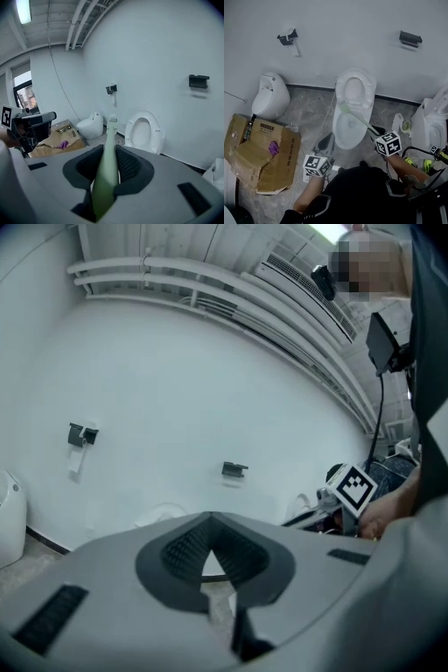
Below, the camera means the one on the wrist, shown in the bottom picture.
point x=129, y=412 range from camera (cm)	79
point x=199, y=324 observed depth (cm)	107
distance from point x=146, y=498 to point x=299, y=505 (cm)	116
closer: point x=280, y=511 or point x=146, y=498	point x=146, y=498
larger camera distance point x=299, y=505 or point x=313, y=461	point x=313, y=461
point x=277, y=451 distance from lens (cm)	126
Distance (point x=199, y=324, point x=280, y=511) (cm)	210
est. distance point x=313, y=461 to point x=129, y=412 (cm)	197
